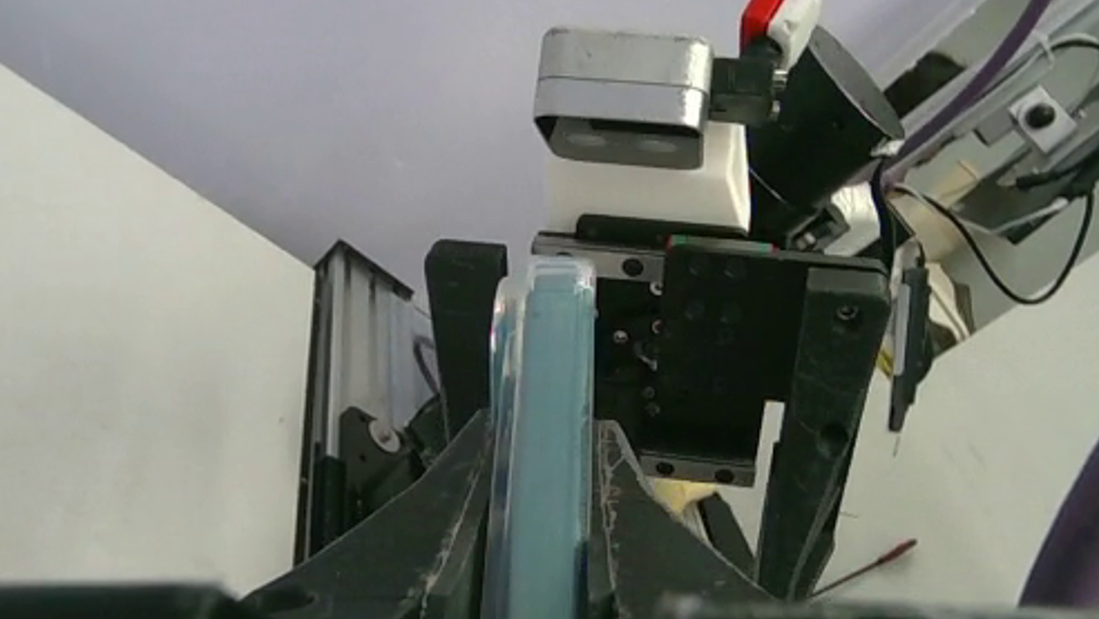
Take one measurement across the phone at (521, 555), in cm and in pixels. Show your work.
True size ≈ 1.1 cm
Opposite edges: (485, 555), (585, 557)
Apparent size = sqrt((585 - 485)^2 + (557 - 555)^2) = 100 px
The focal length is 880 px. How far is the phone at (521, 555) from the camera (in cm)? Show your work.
Depth = focal length * true size / apparent size = 880 * 1.1 / 100 = 9.7 cm
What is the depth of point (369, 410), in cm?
70.1
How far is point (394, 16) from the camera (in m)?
0.713
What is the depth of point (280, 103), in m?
0.729
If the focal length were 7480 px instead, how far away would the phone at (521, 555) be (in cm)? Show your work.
Depth = focal length * true size / apparent size = 7480 * 1.1 / 100 = 82.3 cm
